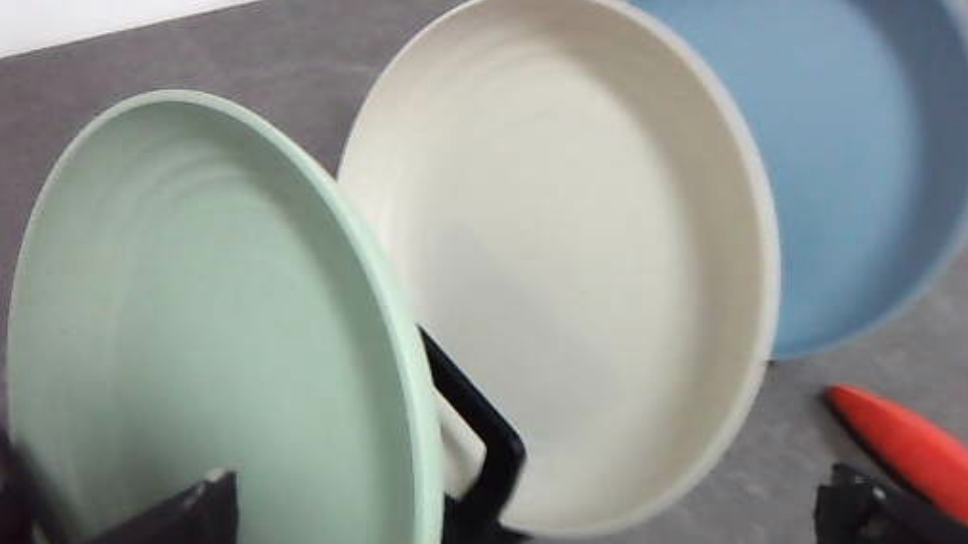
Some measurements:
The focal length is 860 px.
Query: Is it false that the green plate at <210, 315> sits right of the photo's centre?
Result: yes
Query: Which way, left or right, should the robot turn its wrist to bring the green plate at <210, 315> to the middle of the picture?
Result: left
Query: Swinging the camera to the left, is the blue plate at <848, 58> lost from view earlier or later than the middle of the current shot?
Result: earlier
